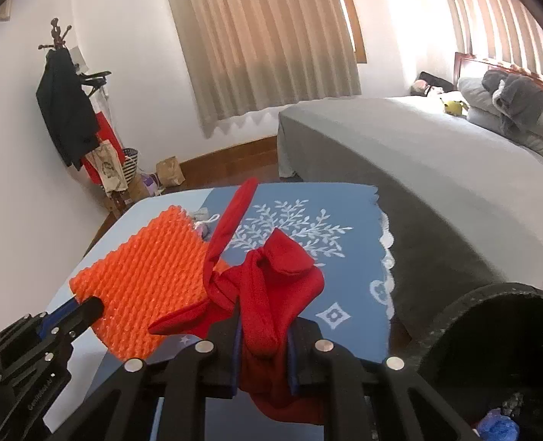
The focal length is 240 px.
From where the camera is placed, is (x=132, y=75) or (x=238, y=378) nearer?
(x=238, y=378)

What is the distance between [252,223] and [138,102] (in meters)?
2.045

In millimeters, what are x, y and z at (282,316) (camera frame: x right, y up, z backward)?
(5, -41, -95)

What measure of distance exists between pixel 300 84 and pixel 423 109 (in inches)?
43.75

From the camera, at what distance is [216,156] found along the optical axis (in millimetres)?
2146

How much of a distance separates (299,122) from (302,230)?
1095mm

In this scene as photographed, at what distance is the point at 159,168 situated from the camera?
2010 millimetres

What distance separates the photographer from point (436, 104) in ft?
4.321

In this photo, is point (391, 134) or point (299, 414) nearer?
point (299, 414)

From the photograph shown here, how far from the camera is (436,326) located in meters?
0.154

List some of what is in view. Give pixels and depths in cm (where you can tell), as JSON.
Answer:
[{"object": "red cloth bag", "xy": [278, 287], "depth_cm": 11.2}, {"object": "black-lined trash bin", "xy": [492, 325]}]

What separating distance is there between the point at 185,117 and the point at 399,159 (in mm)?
1884

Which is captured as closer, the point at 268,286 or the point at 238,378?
the point at 238,378

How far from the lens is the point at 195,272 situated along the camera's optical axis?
20.5cm

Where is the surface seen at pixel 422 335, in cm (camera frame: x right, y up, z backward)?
(13.2, -9.5, -15.3)

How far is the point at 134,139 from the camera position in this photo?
1.846 m

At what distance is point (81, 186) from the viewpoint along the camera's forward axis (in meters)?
1.253

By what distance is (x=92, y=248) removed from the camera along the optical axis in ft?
1.444
